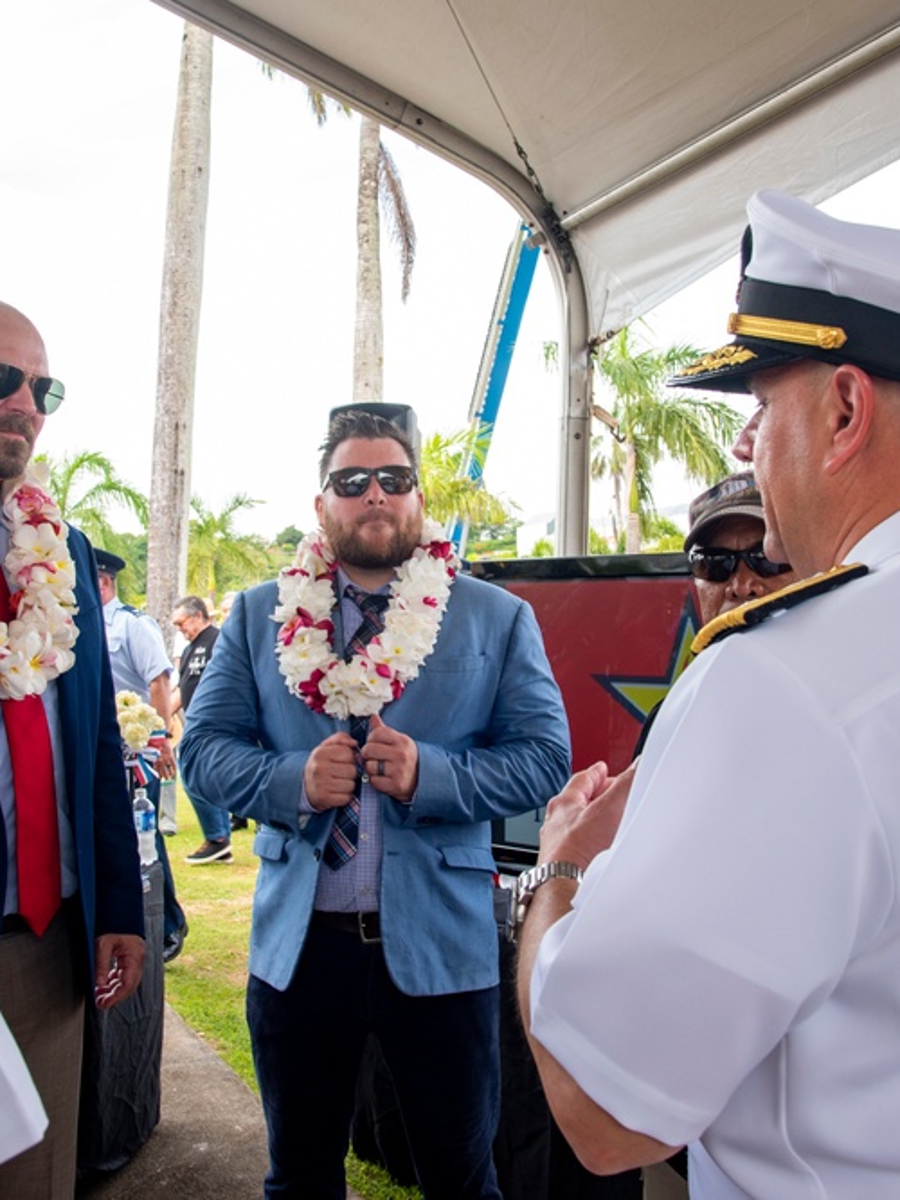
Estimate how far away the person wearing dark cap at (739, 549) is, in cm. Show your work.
Opposite edges: (707, 489), (753, 600)
Real size: about 27.2 cm
Size in pixels = sqrt((753 - 707)^2 + (600 - 489)^2) = 120 px
Focal length: about 1040 px
Distance from the camera = focal length * real size / size in pixels = 1040 * 27.2 / 120 = 235.7 cm
